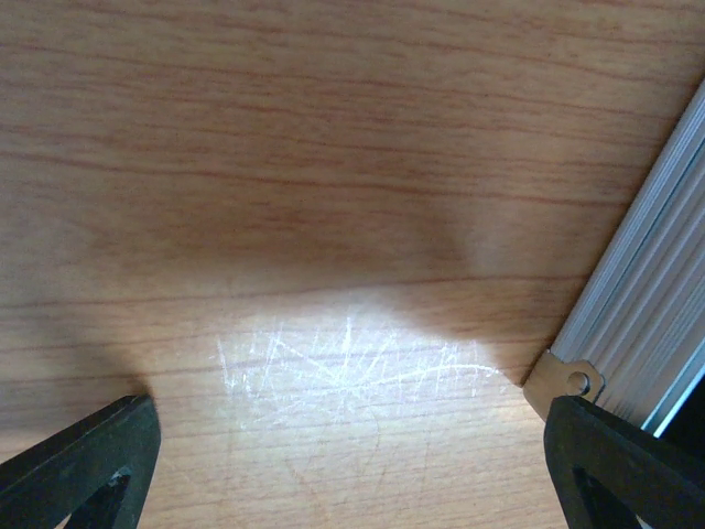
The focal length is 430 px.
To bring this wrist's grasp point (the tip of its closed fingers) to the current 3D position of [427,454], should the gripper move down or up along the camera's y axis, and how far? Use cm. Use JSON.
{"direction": "down", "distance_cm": 1.8}

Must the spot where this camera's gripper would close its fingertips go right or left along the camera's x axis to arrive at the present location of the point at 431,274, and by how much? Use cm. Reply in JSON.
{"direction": "right", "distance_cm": 1.8}

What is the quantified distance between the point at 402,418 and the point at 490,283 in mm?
42

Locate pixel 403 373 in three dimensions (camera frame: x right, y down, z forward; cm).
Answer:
(1.4, 2.7, 10.8)

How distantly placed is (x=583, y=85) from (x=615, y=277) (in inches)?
1.80

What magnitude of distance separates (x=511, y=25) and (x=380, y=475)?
0.372 feet

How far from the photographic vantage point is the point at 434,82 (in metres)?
0.084

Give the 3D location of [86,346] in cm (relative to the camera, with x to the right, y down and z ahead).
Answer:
(-5.4, 1.6, 8.8)

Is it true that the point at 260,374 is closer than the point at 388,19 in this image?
No

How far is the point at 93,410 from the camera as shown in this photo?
0.094 m

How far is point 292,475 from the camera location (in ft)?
0.369

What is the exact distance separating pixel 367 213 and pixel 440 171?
0.058ft

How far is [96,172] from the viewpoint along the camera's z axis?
0.077 metres

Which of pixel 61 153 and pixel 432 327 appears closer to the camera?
pixel 61 153

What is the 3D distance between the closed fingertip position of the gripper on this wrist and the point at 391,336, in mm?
22

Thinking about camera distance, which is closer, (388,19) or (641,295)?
(388,19)

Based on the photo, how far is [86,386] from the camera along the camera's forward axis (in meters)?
0.091

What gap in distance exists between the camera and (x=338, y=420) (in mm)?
109

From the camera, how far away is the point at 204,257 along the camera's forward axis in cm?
8.7

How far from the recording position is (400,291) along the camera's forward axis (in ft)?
0.326

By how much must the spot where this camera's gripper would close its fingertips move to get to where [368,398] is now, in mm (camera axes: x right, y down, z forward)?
(4, -1, 13)

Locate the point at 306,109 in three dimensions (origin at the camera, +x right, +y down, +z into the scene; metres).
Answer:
(-0.008, -0.029, 0.081)

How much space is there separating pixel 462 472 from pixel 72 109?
130 millimetres

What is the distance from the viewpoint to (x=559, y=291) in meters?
0.109

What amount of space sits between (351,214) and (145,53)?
47 millimetres
